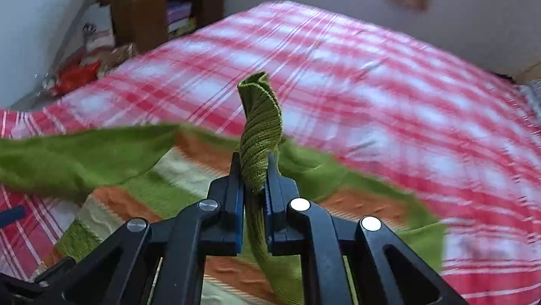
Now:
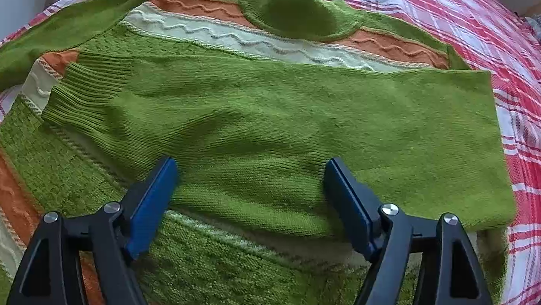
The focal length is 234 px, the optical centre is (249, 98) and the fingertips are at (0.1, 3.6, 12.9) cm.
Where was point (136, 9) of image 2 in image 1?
[165, 157]
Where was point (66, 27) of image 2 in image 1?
[102, 150]
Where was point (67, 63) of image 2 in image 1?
[113, 201]
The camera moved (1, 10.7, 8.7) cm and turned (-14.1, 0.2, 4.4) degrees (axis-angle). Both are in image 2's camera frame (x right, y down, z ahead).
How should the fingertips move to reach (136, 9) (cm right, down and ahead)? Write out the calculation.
In image 1: (165, 157)
Lens distortion: too large to triangulate
Depth ≈ 21.5 cm
Right of the camera ≈ -11.9 cm
Down from the camera ≈ -9.4 cm
Offset = (right, down, depth) - fingertips = (-11.9, -9.4, 21.5) - (0.1, 3.6, 12.9) = (-12.0, -13.0, 8.6) cm
Would closing now pinch that exact spot? no
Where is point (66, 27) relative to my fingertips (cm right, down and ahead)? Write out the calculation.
In image 1: (102, 150)
Lens distortion: too large to triangulate
Depth ≈ 20.4 cm
Right of the camera ≈ -21.6 cm
Down from the camera ≈ -8.4 cm
Offset = (right, down, depth) - fingertips = (-21.6, -8.4, 20.4) - (0.1, 3.6, 12.9) = (-21.7, -12.0, 7.5) cm
Would closing now pinch that exact spot? no
